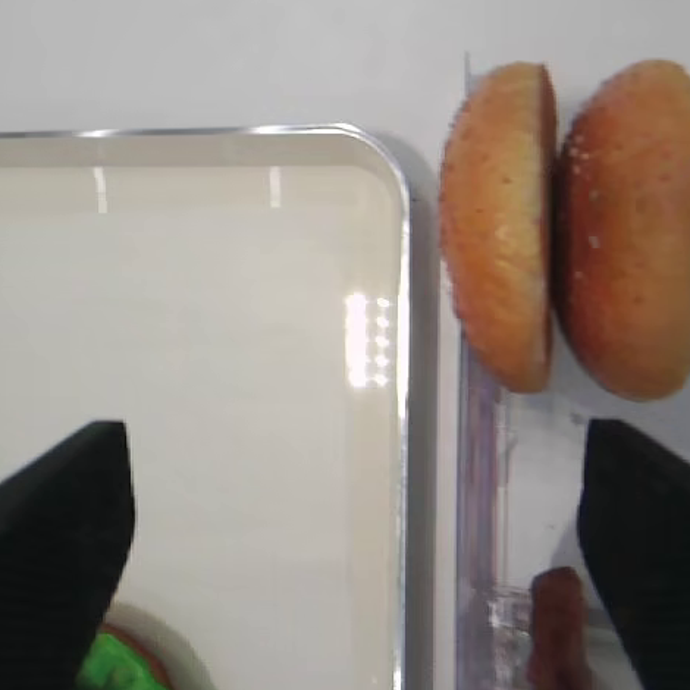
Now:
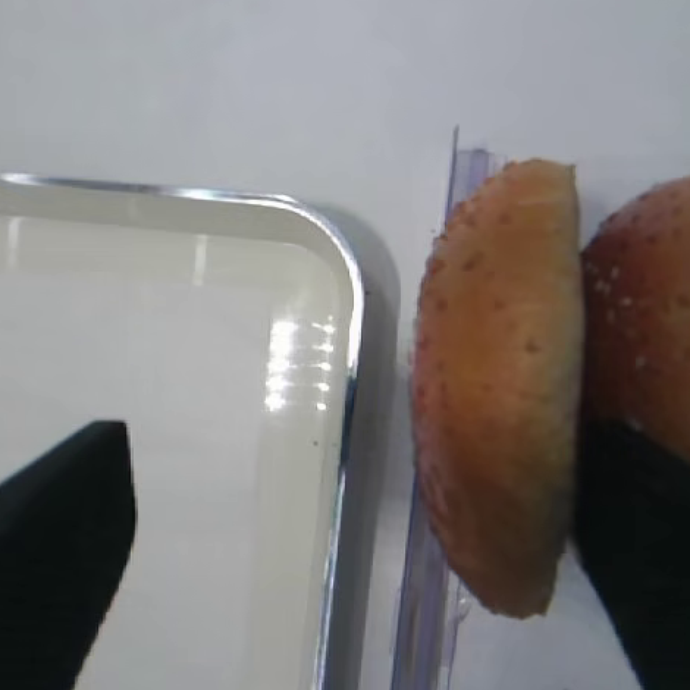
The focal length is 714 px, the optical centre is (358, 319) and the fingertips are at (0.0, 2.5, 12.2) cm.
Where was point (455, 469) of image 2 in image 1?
[467, 272]
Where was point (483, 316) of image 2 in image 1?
[475, 167]
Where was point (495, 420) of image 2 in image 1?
[487, 231]
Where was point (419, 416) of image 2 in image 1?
[444, 249]
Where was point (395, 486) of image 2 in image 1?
[448, 349]
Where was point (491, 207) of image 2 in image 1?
[479, 96]
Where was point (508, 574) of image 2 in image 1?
[512, 347]
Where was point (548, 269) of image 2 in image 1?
[517, 130]
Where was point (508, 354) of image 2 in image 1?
[493, 187]
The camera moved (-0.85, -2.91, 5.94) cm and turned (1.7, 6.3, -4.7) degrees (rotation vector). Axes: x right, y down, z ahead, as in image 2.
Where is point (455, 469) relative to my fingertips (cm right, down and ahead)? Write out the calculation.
Match in image 1: (467, 272)
Lens distortion: small
With the camera's turn undone = (467, 272) rotated by (-1.7, -6.3, 4.7) degrees = (390, 299)
Shift in y = 299 − 469 = -170 px
Pixels from centre = 299 − 319 = -20 px
Depth = (focal length × move down − pixels from centre × move ahead) / shift = (714 × (-2.91) − (-20) × 5.94) / (-170) = (-2077.74 − (-118.8)) / (-170) = -1958.94 / (-170) = 11.5 cm
Right of the camera = (x − centre x) × depth / focal length = (455 − 358) × 11.5 / 714 = 1.6 cm
Down from the camera = (y − centre y) × depth / focal length = (469 − 319) × 11.5 / 714 = 2.4 cm
Offset = (right, down, depth) − fingertips = (1.6, 2.4, 11.5) − (0.0, 2.5, 12.2) = (1.6, -0.1, -0.7) cm
Between the fingers? yes
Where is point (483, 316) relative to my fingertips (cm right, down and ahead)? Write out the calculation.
Match in image 1: (475, 167)
Lens distortion: small
With the camera's turn undone = (475, 167) rotated by (-1.7, -6.3, 4.7) degrees = (406, 197)
Shift in y = 197 − 316 = -119 px
Pixels from centre = 197 − 319 = -122 px
Depth = (focal length × move down − pixels from centre × move ahead) / shift = (714 × (-2.91) − (-122) × 5.94) / (-119) = (-2077.74 − (-724.68)) / (-119) = -1353.06 / (-119) = 11.4 cm
Right of the camera = (x − centre x) × depth / focal length = (483 − 358) × 11.4 / 714 = 2.0 cm
Down from the camera = (y − centre y) × depth / focal length = (316 − 319) × 11.4 / 714 = 0.0 cm
Offset = (right, down, depth) − fingertips = (2.0, 0.0, 11.4) − (0.0, 2.5, 12.2) = (2.0, -2.5, -0.8) cm
Between the fingers? no
